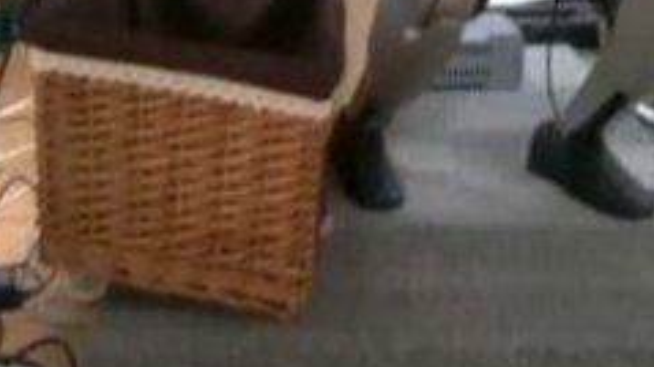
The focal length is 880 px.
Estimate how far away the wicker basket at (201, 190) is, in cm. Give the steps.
True size ≈ 29.2 cm
Endpoints: (38, 164), (319, 209)
Apparent size = √((319 − 38)² + (209 − 164)²) = 285 px
Distance = focal length × true size ÷ apparent size = 880 × 29.2 ÷ 285 = 90.2 cm
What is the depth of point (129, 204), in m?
0.916
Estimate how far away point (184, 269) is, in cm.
92.5
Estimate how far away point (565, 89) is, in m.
1.541
